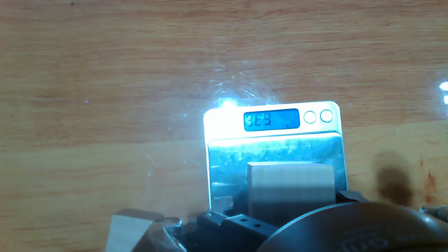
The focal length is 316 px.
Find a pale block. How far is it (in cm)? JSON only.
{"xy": [291, 183], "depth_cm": 17.6}
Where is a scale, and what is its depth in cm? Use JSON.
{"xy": [273, 150], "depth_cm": 24.0}
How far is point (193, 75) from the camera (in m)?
0.262
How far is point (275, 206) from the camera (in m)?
0.172
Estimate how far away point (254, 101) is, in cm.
25.9
